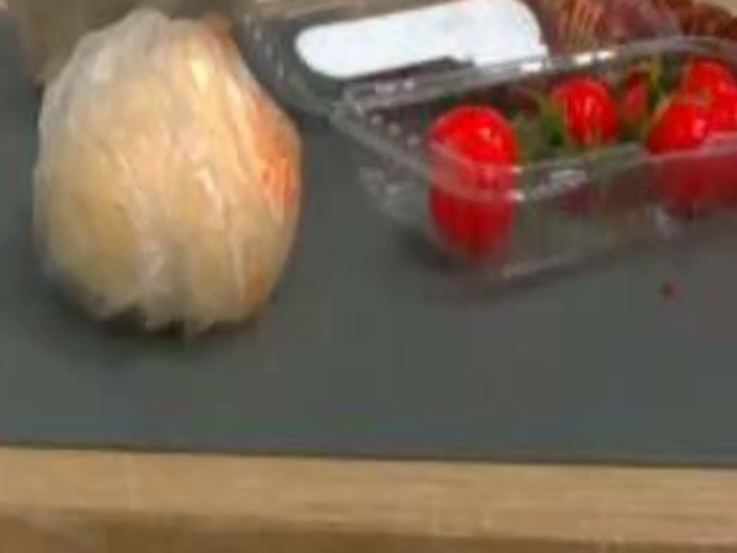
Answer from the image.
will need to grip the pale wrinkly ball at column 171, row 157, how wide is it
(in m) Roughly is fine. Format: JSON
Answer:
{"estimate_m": 0.07}
